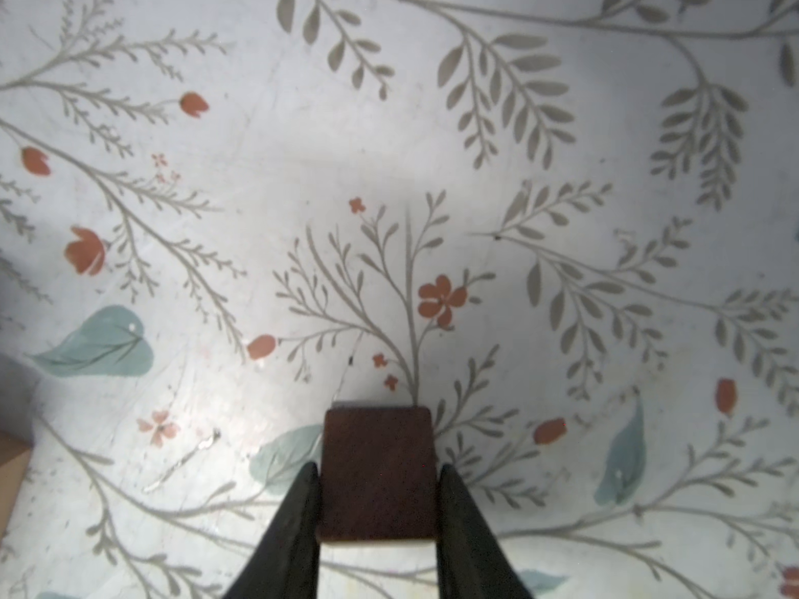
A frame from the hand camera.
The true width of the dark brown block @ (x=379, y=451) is 0.030 metres.
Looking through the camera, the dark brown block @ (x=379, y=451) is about 0.091 metres away.
